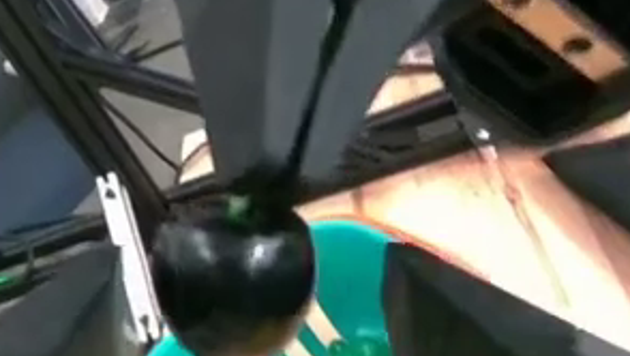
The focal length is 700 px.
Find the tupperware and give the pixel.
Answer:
(367,271)

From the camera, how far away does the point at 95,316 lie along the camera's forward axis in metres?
0.08

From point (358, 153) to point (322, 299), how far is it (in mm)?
159

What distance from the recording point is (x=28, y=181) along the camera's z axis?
1568 mm

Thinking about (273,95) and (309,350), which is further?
(309,350)

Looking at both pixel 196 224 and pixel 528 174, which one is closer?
pixel 196 224

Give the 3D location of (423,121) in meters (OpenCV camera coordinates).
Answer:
(0.096, -0.053, 0.666)

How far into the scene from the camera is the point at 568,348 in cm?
7.6

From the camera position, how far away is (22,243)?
753mm

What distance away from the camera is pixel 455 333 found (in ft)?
0.28

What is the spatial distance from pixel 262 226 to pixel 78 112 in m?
0.51

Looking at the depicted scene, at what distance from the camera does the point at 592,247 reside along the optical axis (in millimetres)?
519

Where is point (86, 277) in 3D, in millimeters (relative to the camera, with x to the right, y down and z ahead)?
(-30, 13, 88)

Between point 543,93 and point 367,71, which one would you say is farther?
point 543,93

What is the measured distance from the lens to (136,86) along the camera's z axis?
0.57 m

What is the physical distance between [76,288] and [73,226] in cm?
70.4

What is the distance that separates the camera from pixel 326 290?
51.7cm

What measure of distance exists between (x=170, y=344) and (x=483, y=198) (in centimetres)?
28.1
